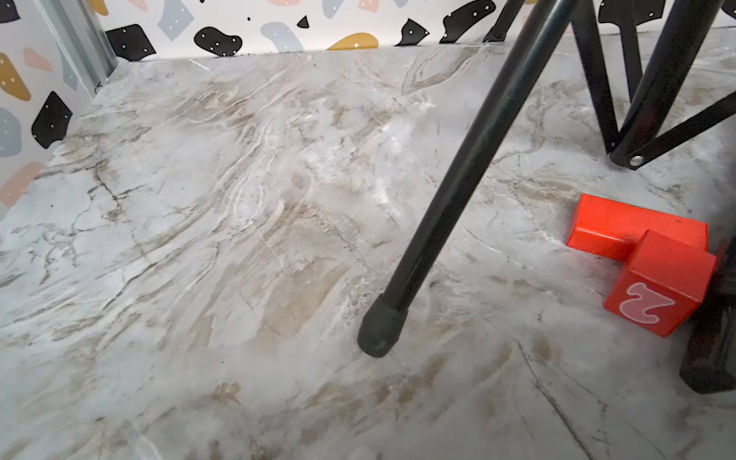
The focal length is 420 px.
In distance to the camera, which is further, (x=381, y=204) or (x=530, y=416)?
(x=381, y=204)

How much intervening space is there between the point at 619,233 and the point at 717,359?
2.81 inches

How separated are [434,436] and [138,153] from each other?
281 millimetres

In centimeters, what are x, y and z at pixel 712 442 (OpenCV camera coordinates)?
(13.4, 7.9, 17.1)

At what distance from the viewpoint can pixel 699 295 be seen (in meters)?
0.185

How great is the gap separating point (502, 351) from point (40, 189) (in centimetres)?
32.3

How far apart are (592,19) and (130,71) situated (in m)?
0.386

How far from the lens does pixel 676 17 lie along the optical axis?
0.225 meters

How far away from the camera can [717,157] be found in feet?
0.937

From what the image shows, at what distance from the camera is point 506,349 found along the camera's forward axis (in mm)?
198

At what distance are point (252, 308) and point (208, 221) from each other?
74 mm

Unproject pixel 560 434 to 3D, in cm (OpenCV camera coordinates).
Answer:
(7.8, 7.9, 17.2)

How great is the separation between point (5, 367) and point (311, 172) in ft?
0.659

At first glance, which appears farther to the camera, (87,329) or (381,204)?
(381,204)

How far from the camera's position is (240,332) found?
205 mm

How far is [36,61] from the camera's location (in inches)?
14.35

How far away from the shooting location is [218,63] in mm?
395

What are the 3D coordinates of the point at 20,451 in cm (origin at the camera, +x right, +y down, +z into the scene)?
(-15.5, 9.2, 16.6)

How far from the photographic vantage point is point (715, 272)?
7.83 inches

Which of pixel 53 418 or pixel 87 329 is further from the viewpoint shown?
pixel 87 329

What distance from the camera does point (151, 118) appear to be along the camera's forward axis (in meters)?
0.340

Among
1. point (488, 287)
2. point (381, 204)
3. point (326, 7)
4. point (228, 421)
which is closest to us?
point (228, 421)

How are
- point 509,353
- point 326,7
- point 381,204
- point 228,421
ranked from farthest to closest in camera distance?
point 326,7 → point 381,204 → point 509,353 → point 228,421
